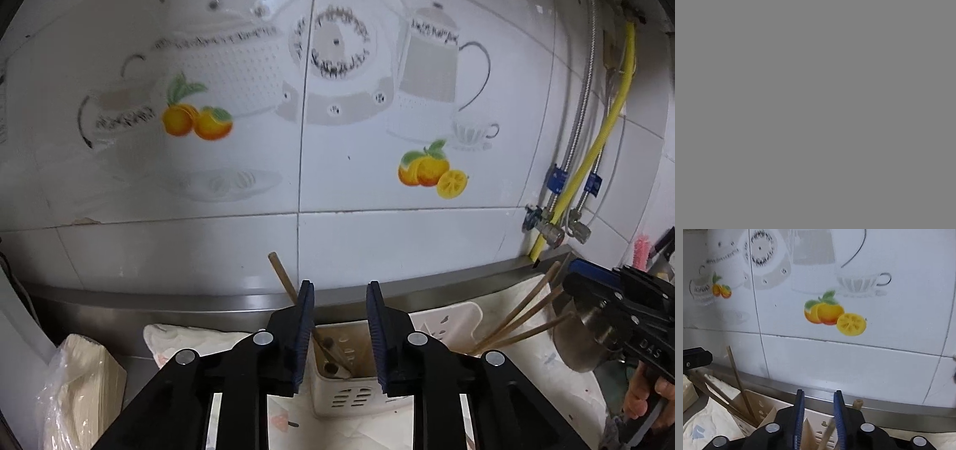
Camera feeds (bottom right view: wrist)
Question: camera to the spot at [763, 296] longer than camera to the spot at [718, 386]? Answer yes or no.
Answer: No.

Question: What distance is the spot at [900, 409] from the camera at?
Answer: Around 0.277m.

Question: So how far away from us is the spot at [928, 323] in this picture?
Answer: Somewhere near 0.221m.

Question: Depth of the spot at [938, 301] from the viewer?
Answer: It's about 0.203m away.

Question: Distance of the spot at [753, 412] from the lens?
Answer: Close to 0.300m.

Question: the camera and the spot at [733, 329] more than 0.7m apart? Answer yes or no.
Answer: No.

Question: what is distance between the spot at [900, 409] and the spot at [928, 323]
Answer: approx 0.164m

